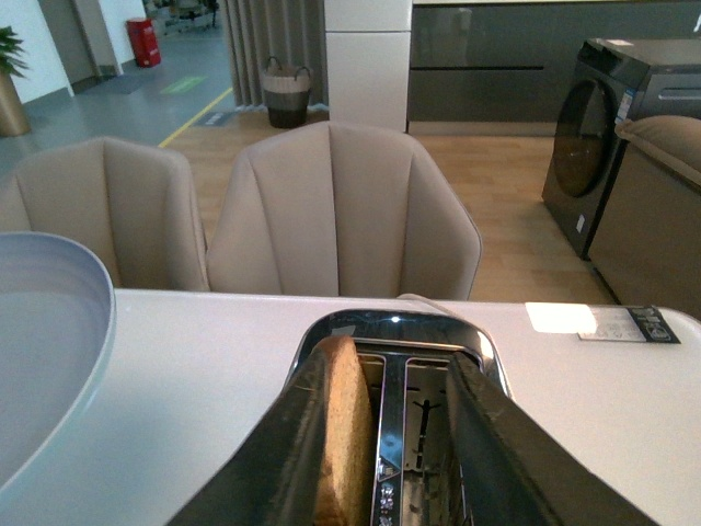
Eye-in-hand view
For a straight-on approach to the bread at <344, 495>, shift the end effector one centimetre left and sixteen centimetres down.
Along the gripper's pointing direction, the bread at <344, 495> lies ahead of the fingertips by seven centimetres.
